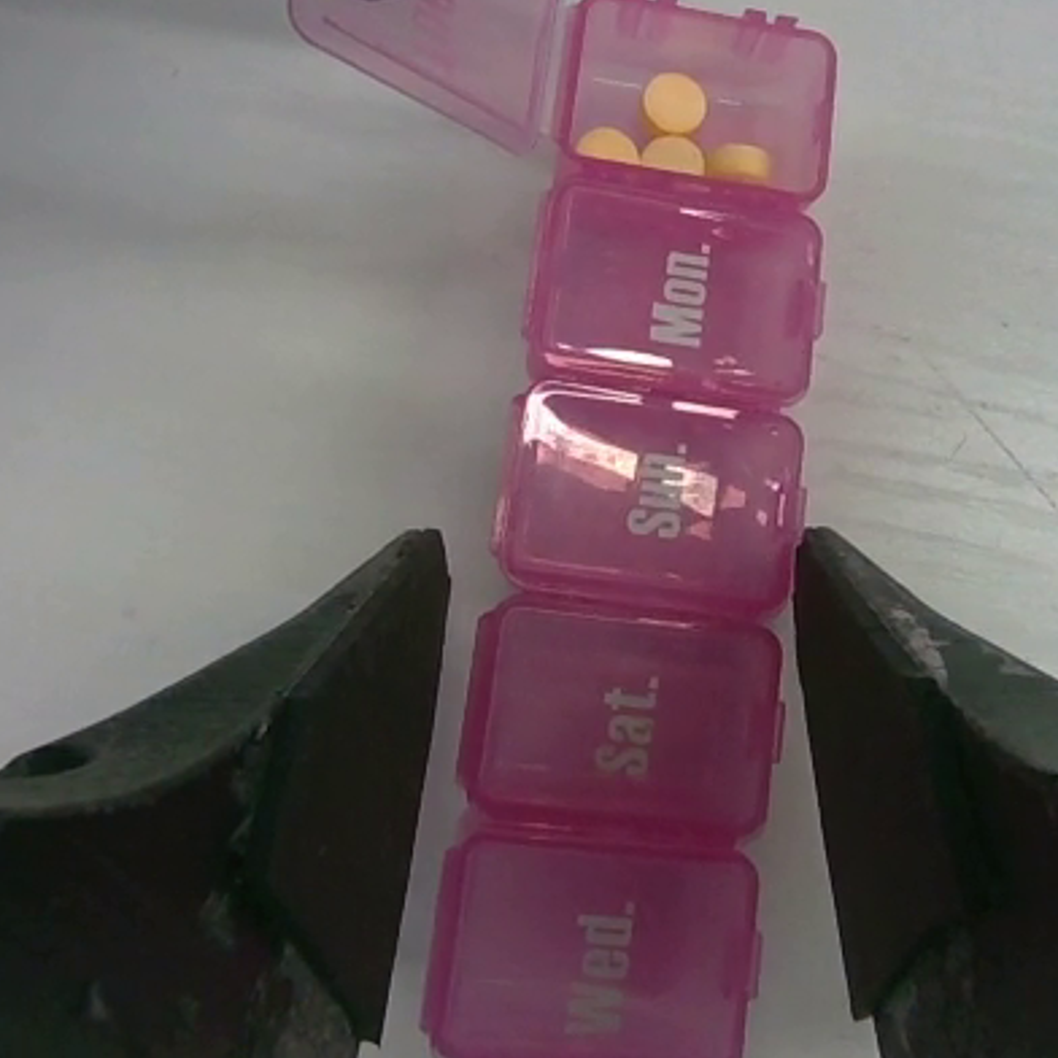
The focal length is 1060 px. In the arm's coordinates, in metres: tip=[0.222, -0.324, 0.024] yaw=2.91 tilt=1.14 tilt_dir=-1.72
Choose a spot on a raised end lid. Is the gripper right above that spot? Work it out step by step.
Raised end lid: at (430, 28)
Going straight down, the gripper lands at: (614, 552)
Gap right in the picture ≈ -0.017 m
Gap up in the picture ≈ 0.062 m
Picture right, in the arm's axes = (cos(yaw), sin(yaw)) = (cos(2.91), sin(2.91)) = (-0.973, 0.230)
Picture up, in the arm's axes = (-sin(yaw), cos(yaw)) = (-0.230, -0.973)
Move = gap right × picture right + gap up × picture up = -0.017 × (-0.973, 0.230) + 0.062 × (-0.230, -0.973) = (0.002, -0.064) m
Target = tip + move = (0.222, -0.324) + (0.002, -0.064) = (0.224, -0.388) m
Distance to move = √(0.002² + (-0.064)²) = 0.064 m
Lined up (within 0.02 m)? 0.064 ≥ 0.02, so no
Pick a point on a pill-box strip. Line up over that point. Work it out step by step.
Pill-box strip: at (657, 500)
Going straight down, the gripper lands at: (614, 552)
Gap right in the picture ≈ 0.008 m
Gap up in the picture ≈ 0.005 m
Picture right, in the arm's axes = (cos(yaw), sin(yaw)) = (cos(2.91), sin(2.91)) = (-0.973, 0.230)
Picture up, in the arm's axes = (-sin(yaw), cos(yaw)) = (-0.230, -0.973)
Move = gap right × picture right + gap up × picture up = 0.008 × (-0.973, 0.230) + 0.005 × (-0.230, -0.973) = (-0.009, -0.003) m
Target = tip + move = (0.222, -0.324) + (-0.009, -0.003) = (0.213, -0.327) m
Distance to move = √((-0.009)² + (-0.003)²) = 0.009 m
Lined up before the move (within 0.02 m)? 0.009 < 0.02, so yes
